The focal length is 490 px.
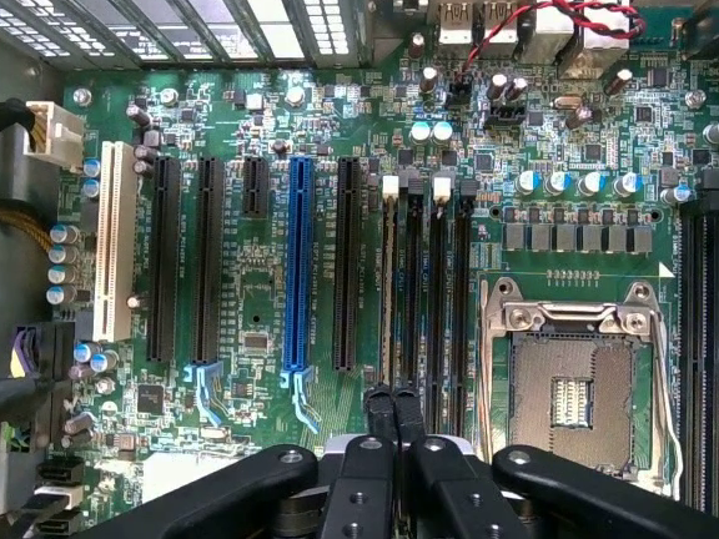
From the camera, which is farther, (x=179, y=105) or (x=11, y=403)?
(x=179, y=105)

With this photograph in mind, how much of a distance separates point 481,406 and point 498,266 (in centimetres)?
5.9

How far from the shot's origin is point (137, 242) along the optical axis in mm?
219

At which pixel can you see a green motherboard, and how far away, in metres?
(254, 275), 0.217 metres

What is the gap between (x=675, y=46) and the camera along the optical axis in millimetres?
208

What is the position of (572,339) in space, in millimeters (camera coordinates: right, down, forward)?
(88, 29, 205)

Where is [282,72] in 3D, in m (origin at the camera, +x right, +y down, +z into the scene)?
(-0.034, -0.088, 0.219)

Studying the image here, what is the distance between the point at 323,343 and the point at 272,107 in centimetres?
10.7

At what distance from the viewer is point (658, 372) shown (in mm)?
203

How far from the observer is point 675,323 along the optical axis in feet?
0.67

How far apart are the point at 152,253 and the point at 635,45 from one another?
0.737ft

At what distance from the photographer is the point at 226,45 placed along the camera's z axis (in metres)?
0.20

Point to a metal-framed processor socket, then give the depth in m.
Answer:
(579, 393), 0.204 m

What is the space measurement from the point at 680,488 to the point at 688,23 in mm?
191

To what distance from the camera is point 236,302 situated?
0.22 meters

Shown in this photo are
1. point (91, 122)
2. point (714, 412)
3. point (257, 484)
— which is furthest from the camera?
point (91, 122)

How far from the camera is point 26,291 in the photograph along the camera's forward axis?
211 millimetres

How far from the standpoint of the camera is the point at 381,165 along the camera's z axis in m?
0.21

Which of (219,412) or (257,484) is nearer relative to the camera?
(257,484)
